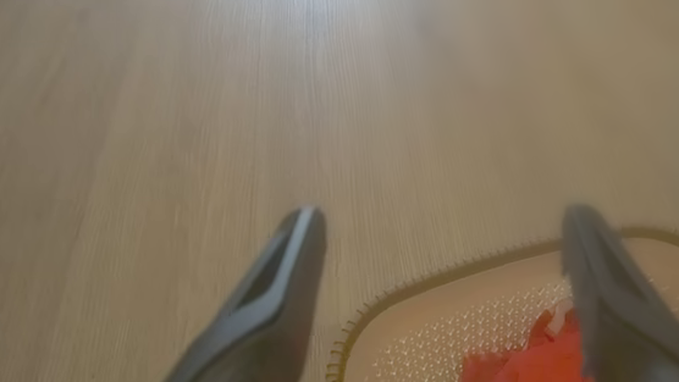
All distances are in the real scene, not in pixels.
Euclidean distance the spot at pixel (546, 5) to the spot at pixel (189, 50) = 53.9 cm
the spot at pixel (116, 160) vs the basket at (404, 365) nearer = the basket at (404, 365)
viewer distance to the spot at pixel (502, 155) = 69.2 cm
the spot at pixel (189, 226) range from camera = 70.0 cm
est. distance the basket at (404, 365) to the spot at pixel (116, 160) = 48.5 cm
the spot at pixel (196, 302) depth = 63.3 cm
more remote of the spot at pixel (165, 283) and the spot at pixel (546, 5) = the spot at pixel (546, 5)
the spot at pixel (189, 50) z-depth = 91.9 cm
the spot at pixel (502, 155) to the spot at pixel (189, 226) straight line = 35.8 cm
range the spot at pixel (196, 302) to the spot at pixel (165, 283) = 4.4 cm
